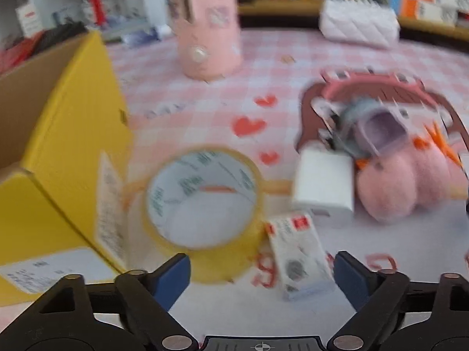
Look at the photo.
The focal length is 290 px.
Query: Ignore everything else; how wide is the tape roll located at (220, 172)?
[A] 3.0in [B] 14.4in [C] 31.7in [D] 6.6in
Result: A
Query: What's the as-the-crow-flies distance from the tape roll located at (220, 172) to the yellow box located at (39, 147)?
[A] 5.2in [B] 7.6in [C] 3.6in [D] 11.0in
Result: A
